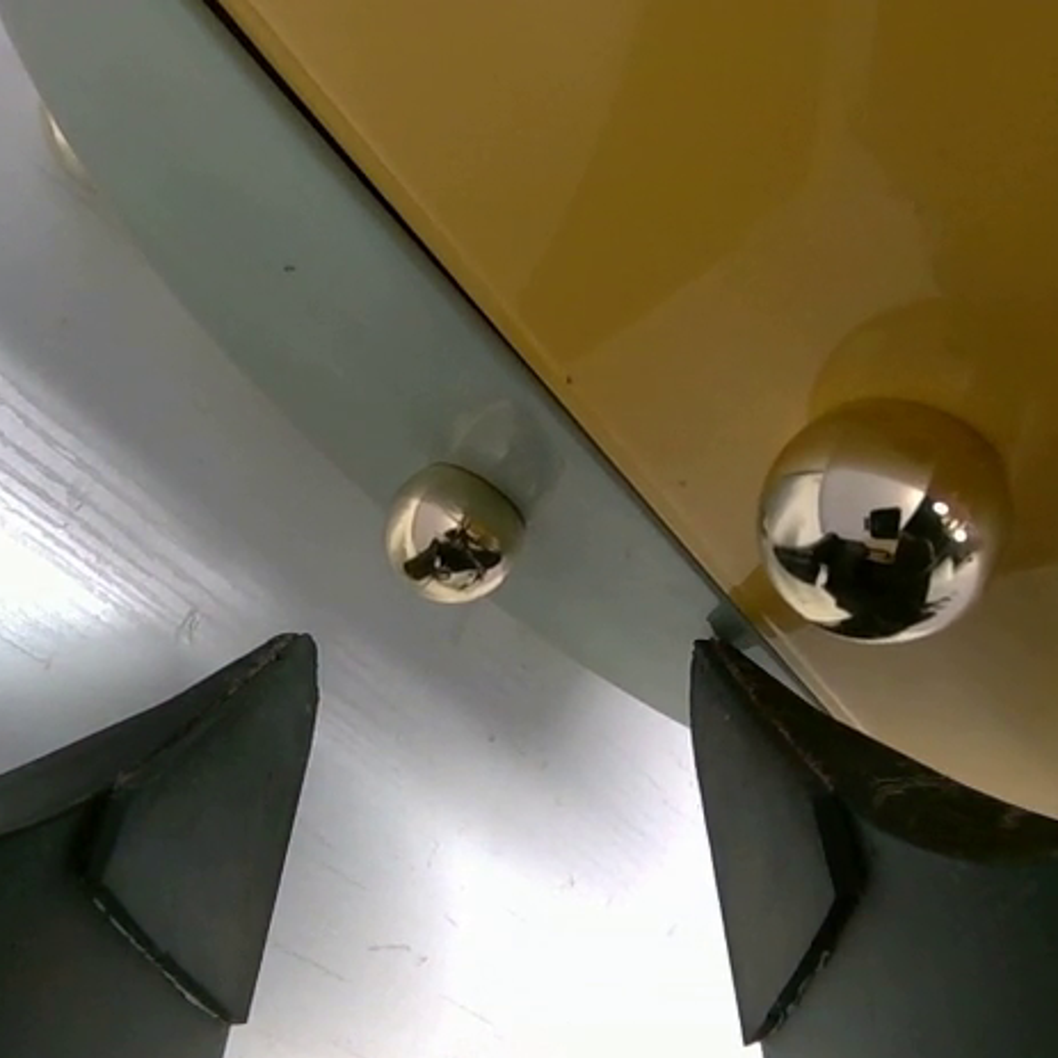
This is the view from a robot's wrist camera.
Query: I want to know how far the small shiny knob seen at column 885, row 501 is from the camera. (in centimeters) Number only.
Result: 7.8
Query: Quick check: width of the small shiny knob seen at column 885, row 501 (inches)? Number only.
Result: 0.8
